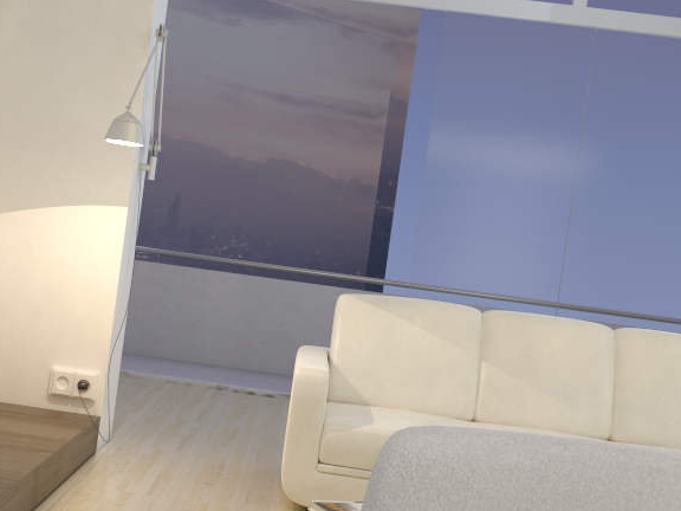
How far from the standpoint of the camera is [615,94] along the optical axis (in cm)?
721

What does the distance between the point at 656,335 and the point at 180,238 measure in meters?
8.20

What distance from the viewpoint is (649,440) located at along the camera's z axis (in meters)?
4.56

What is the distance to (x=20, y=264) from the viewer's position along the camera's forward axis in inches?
177

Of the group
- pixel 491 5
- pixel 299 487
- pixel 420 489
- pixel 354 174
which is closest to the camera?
pixel 420 489

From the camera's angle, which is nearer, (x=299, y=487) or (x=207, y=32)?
(x=299, y=487)

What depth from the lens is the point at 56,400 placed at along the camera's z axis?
4499 millimetres

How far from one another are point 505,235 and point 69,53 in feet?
11.8

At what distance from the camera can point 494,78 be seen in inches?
283

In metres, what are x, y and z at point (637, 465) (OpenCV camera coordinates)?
(0.23, 0.16, 0.82)

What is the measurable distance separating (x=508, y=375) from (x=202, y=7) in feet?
28.3

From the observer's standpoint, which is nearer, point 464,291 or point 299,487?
point 299,487

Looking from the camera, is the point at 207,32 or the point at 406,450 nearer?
the point at 406,450

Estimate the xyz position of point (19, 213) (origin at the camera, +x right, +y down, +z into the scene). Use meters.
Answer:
(-1.41, -0.19, 4.50)

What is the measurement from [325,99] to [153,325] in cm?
605

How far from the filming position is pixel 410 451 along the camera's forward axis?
2.87 feet

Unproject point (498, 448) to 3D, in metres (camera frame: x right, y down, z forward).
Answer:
(0.13, 0.16, 0.86)

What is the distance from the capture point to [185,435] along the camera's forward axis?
5227mm

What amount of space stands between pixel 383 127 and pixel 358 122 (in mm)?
453

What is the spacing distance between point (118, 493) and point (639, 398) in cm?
223

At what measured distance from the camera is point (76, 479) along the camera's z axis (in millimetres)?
3978

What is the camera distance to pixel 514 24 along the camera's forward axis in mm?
7191

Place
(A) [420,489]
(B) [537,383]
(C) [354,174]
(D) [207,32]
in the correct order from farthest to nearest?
(C) [354,174]
(D) [207,32]
(B) [537,383]
(A) [420,489]
